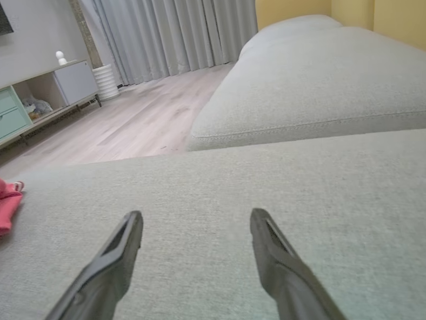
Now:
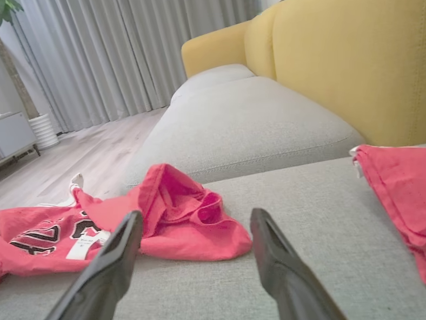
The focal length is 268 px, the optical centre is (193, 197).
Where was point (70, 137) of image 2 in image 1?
[129, 90]
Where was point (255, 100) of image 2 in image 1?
[356, 49]
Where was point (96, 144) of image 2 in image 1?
[155, 99]
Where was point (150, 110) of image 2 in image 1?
[212, 66]
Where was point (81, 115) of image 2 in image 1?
[142, 68]
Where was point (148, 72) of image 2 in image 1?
[215, 22]
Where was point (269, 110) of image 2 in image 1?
[378, 59]
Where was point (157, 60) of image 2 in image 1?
[226, 10]
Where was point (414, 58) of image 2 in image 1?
out of view
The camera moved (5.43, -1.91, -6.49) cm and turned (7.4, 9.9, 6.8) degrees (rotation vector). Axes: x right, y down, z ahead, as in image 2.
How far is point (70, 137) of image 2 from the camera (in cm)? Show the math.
In image 1: (129, 90)
Lens distortion: small
With the camera's turn undone = (129, 90) rotated by (-7.4, -9.9, -6.8) degrees = (71, 134)
Disparity in y = 134 - 137 = -3 px, too small to triangulate
Depth ≈ 344.6 cm
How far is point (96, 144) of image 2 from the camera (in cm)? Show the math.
In image 1: (155, 99)
Lens distortion: small
With the camera's turn undone = (155, 99) rotated by (-7.4, -9.9, -6.8) degrees = (99, 141)
Disparity in x = 99 - 96 = 3 px, too small to triangulate
Depth ≈ 263.4 cm
